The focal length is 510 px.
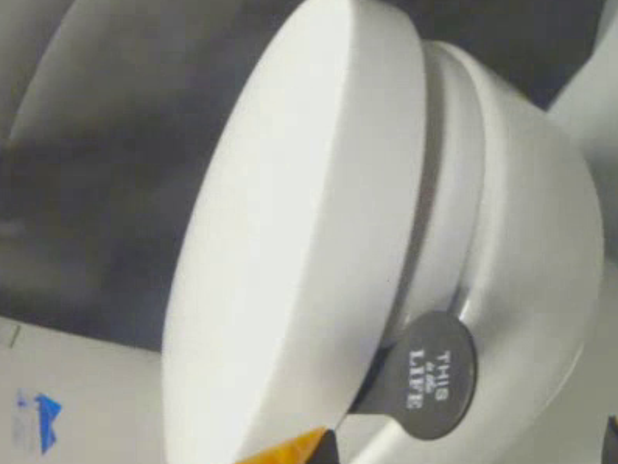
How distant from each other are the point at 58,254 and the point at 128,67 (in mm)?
357

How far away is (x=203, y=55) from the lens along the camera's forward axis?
613 mm

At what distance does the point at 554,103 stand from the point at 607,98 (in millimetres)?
95

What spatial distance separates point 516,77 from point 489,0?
0.138 m

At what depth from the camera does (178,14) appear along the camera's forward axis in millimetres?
573

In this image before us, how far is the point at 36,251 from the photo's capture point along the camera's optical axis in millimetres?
756

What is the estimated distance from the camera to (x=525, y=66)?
646 mm

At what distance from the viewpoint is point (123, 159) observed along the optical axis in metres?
0.693

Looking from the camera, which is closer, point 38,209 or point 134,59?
point 134,59

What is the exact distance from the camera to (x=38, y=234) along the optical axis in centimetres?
74.2

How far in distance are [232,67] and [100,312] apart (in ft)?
1.704

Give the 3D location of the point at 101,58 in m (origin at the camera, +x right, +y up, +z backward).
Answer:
(-0.287, 0.249, -0.595)

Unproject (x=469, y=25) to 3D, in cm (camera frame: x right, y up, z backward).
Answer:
(19.6, 32.1, -61.1)

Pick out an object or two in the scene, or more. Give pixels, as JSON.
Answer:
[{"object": "toilet lid", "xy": [288, 226]}, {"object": "cistern", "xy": [8, 428]}, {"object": "white toilet", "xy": [553, 397]}]

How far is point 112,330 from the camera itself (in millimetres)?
873

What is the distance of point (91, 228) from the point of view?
0.752 metres
